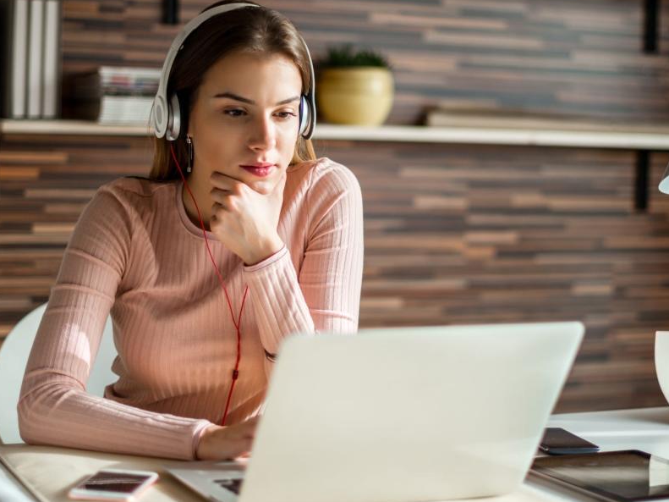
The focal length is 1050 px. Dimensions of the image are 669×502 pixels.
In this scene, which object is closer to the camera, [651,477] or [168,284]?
[651,477]

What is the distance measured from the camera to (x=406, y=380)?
86 cm

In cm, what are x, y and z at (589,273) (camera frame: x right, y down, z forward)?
(73, 6, 301)

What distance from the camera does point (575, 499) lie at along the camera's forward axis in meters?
1.02

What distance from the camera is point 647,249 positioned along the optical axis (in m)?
3.06

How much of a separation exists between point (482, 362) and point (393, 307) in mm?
1929

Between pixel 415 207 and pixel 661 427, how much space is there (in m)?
1.47

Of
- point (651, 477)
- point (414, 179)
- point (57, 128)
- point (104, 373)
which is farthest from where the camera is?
point (414, 179)

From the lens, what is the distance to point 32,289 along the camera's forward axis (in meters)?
2.48

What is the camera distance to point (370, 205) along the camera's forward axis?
9.04ft

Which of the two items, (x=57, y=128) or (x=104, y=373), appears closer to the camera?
(x=104, y=373)

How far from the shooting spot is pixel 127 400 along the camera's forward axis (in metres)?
1.56

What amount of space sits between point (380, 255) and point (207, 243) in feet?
4.16

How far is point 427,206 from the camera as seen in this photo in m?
2.82

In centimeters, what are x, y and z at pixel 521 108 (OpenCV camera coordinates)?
(51, -39, 288)

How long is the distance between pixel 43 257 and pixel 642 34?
178 cm

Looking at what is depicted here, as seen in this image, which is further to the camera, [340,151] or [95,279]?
[340,151]

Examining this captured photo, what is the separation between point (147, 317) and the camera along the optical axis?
60.0 inches

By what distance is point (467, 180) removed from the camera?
286 centimetres

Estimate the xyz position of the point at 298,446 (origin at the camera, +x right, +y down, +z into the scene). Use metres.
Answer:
(-0.03, 0.16, 0.87)

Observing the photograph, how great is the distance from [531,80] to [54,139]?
129cm

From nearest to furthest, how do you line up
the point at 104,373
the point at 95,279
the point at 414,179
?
the point at 95,279 → the point at 104,373 → the point at 414,179

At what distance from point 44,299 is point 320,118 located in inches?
31.4
